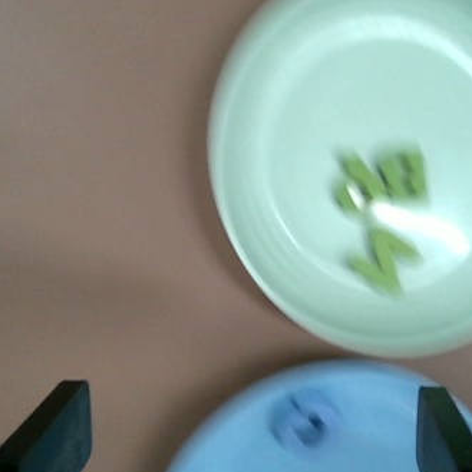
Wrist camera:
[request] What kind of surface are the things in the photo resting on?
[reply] They are on a plain, smooth brown surface.
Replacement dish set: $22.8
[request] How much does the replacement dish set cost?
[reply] $22.8
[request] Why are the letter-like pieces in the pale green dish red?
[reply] They aren't red; the pieces in the pale green dish are green.
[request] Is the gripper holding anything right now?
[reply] No, nothing can be seen between its two dark fingers except the table surface and part of a blue dish.
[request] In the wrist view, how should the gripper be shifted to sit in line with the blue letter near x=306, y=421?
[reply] right by 0.7 inches / down by 2.6 inches
